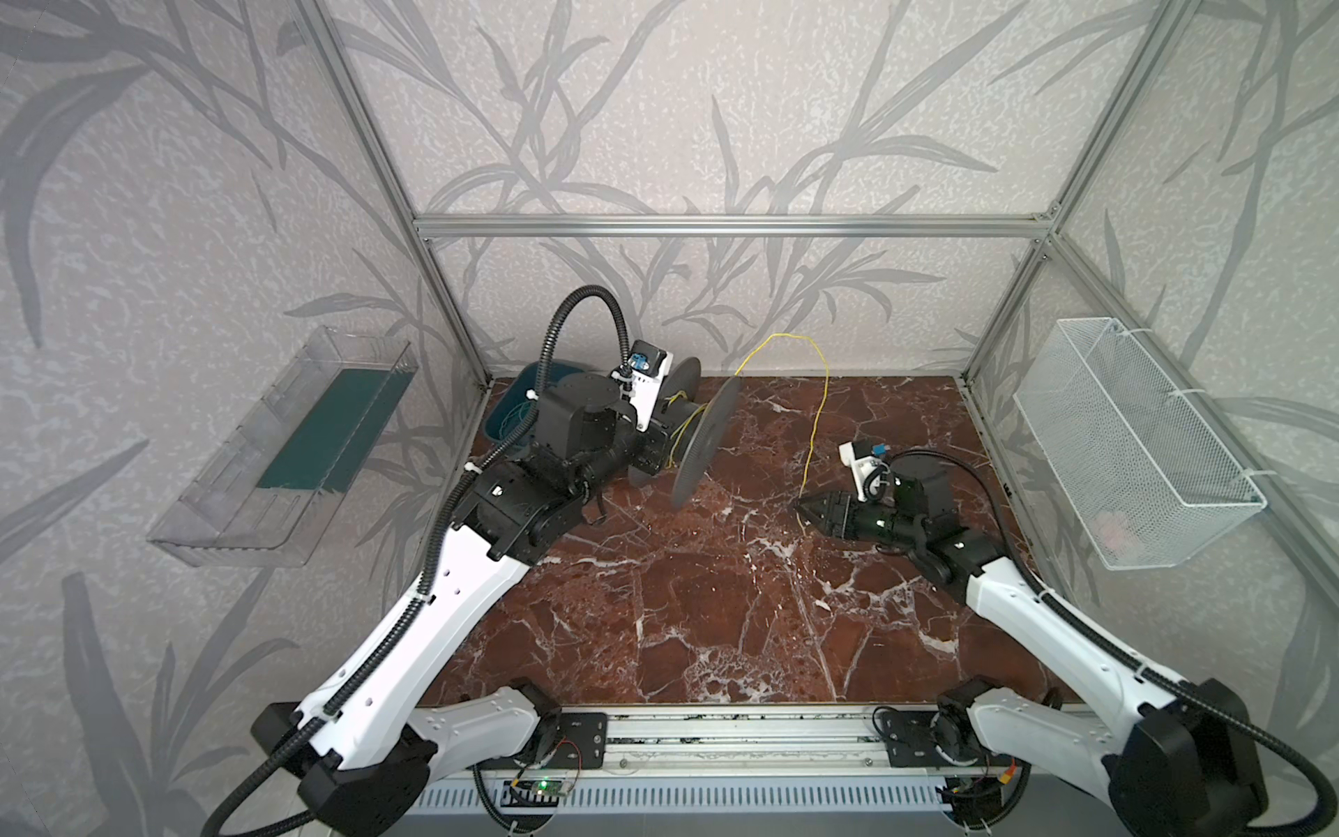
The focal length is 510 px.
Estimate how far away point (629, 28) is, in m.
0.755
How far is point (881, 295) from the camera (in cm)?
111.9
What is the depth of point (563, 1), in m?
0.728
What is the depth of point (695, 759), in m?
0.741
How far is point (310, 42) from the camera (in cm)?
72.7
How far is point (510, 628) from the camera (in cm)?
86.3
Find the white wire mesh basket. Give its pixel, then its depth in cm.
(1165, 494), 61.6 cm
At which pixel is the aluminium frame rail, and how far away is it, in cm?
(428, 229), 95.9 cm
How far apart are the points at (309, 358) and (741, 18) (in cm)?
79.3
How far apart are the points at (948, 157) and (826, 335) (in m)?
0.424
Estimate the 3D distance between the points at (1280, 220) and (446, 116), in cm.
116.1
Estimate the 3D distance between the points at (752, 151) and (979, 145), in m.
0.389
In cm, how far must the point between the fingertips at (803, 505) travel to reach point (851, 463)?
10.8
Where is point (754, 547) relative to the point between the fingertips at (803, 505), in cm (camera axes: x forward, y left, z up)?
15.8, 6.0, -10.6
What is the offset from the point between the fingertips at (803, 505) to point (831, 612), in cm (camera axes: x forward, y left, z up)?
8.0, -6.4, -19.6
